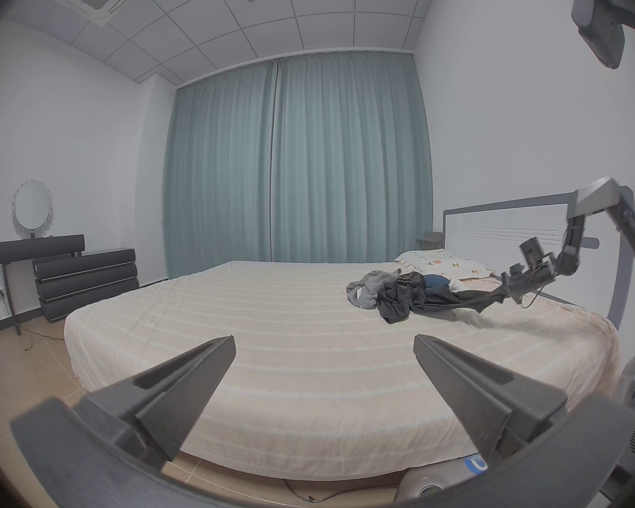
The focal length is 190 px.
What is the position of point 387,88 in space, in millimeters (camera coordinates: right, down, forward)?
(776, -1832, 1655)

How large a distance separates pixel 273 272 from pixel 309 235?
2.375 ft

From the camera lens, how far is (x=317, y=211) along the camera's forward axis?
1928 millimetres

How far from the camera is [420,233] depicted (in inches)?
74.61

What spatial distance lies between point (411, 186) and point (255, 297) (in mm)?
1811

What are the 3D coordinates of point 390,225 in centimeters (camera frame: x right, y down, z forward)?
(74.0, -28.5, 187.9)

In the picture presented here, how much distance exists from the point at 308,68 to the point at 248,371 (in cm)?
278.6

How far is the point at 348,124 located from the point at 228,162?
139.4 centimetres

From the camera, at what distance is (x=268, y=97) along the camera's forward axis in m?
1.824

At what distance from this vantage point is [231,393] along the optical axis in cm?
31.9

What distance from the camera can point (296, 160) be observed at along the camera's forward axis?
188.6 centimetres

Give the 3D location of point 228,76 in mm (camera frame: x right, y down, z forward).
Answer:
(-1195, -2312, 1846)

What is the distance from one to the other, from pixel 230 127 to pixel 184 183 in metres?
0.911

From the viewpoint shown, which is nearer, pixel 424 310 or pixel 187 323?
pixel 187 323

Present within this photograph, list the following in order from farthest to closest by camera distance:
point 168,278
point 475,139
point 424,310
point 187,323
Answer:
point 168,278
point 475,139
point 424,310
point 187,323

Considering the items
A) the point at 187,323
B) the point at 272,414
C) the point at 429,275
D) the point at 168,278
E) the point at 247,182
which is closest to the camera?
the point at 272,414

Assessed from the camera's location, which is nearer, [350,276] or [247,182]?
[350,276]

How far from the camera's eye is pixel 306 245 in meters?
1.986

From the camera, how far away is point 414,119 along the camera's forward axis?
1674 mm

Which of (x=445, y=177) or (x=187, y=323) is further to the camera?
(x=445, y=177)

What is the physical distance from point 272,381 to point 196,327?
35.4cm

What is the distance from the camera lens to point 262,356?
442mm

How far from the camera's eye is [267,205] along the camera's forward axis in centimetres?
198.2
